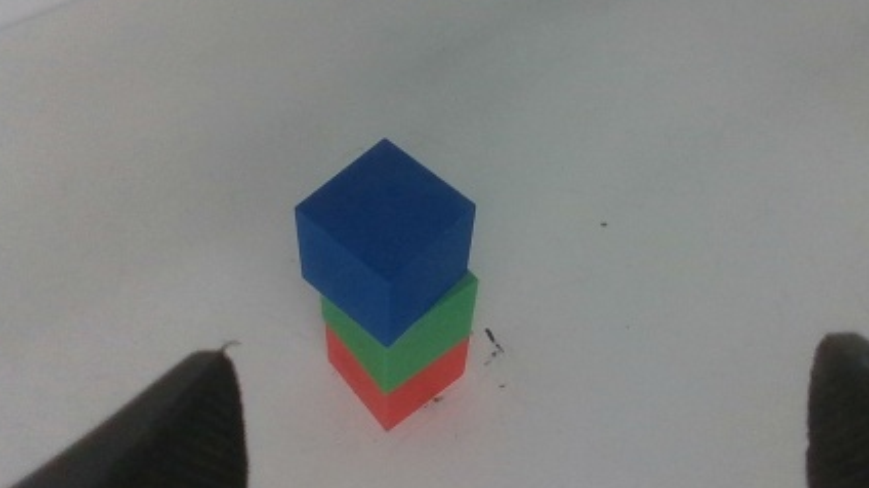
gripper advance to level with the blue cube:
236 mm.
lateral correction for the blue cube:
Left.
